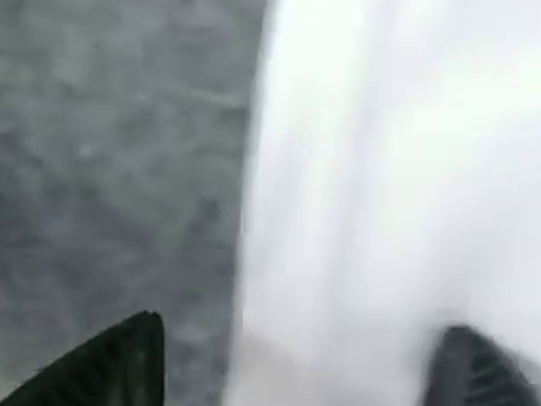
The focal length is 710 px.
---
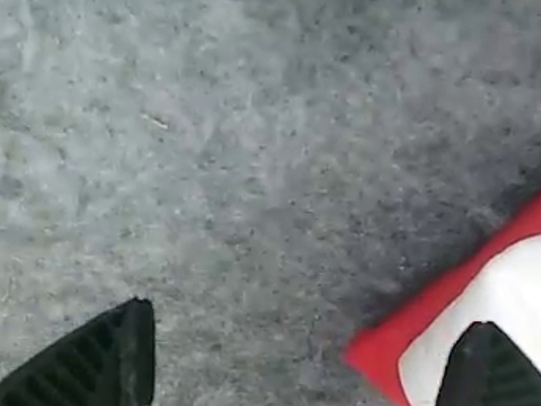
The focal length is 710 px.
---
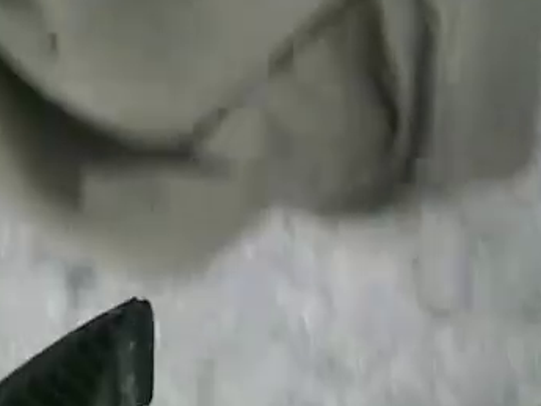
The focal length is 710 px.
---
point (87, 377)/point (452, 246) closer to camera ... Point (87, 377)
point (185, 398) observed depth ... 22.5 centimeters
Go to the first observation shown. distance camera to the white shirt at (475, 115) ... 11.4 centimeters
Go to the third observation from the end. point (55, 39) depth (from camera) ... 13.7 centimeters
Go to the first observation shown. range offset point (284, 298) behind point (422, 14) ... 2.7 centimeters
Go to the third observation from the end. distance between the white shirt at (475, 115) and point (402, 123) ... 1.1 centimeters
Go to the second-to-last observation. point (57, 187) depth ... 17.2 centimeters
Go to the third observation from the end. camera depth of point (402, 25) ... 11.3 centimeters
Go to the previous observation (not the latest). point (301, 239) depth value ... 18.1 centimeters
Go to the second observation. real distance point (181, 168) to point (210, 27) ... 3.5 centimeters
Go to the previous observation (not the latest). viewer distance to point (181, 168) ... 17.1 centimeters
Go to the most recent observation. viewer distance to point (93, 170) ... 19.7 centimeters
